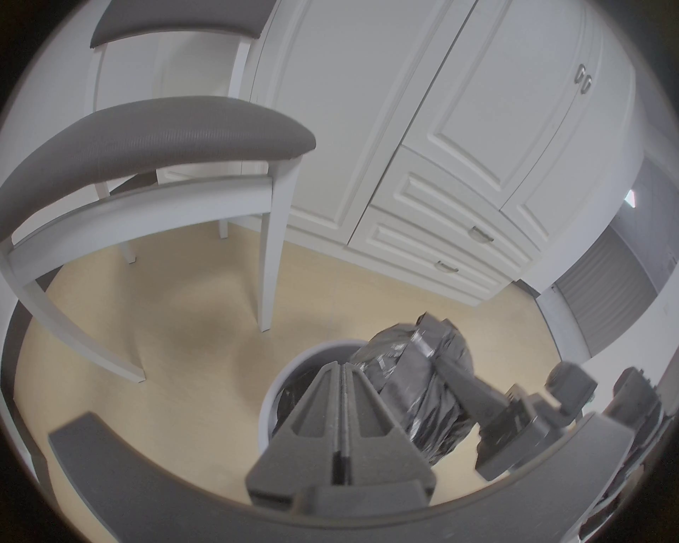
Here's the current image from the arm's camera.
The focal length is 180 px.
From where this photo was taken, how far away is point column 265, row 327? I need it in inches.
16.4 in.
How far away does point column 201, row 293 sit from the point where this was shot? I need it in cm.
42.8 cm.
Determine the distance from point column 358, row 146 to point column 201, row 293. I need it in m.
0.571 m.
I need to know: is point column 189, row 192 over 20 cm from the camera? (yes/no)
No.
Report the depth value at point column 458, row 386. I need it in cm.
11.9 cm.
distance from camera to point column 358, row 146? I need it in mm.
408 mm.
